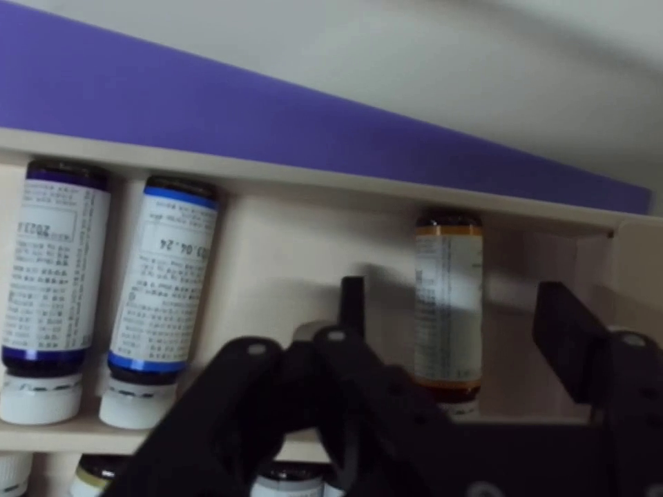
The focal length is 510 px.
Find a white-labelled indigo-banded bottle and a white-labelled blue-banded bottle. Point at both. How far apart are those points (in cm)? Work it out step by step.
White-labelled indigo-banded bottle: pixel (54, 269), depth ≈ 15.3 cm
White-labelled blue-banded bottle: pixel (164, 283), depth ≈ 16.1 cm
Offset in the image plane ≈ 3.0 cm
Depth offset = 16.1 - 15.3 = 0.8 cm
Total distance = √(offset in the image plane² + depth offset²) = √(3.0² + 0.8²) = 3.1 cm
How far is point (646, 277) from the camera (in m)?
0.19
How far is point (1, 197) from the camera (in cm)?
16.7
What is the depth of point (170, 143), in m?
0.18
